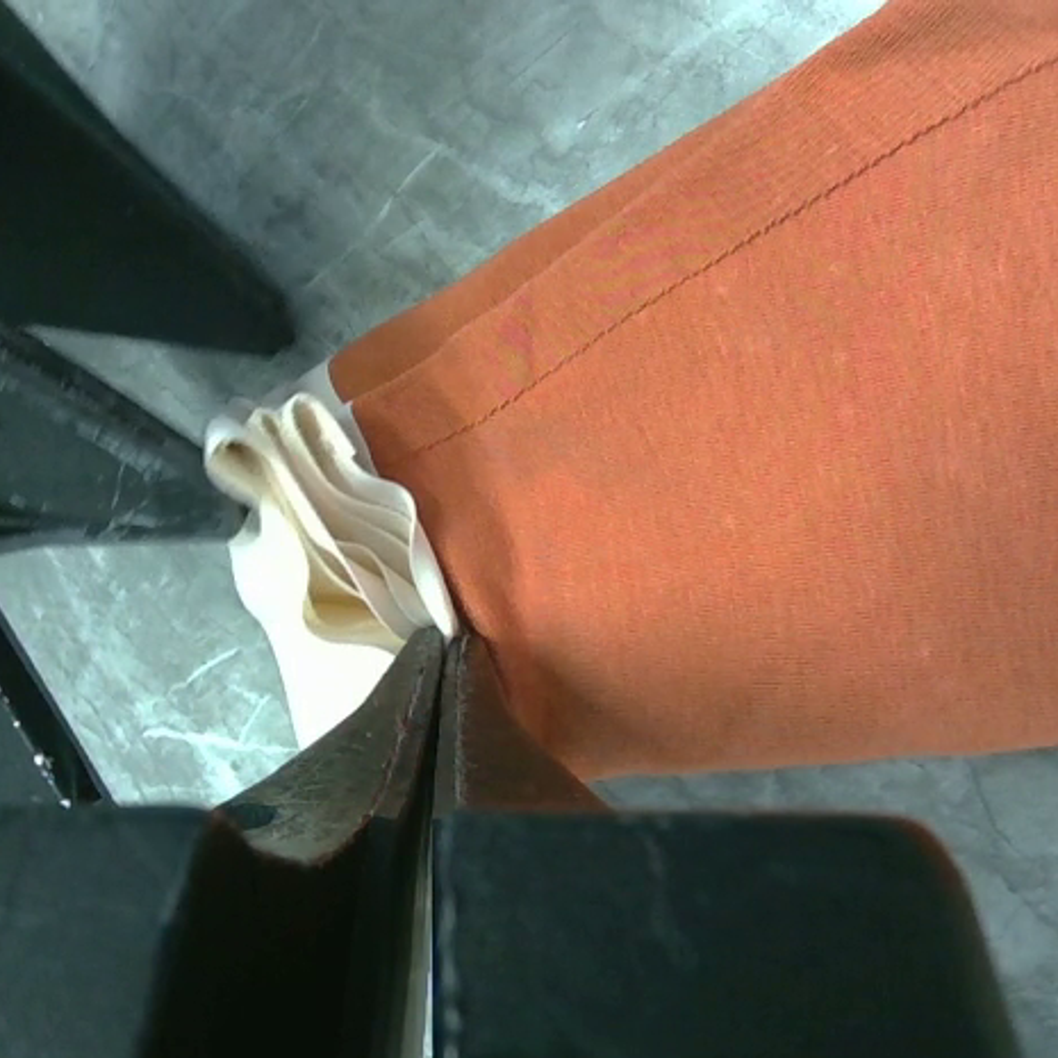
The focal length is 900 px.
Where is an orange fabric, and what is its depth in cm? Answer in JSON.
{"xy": [792, 453], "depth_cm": 11.3}
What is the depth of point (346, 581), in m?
0.148
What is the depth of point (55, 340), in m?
0.207
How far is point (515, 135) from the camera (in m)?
0.135
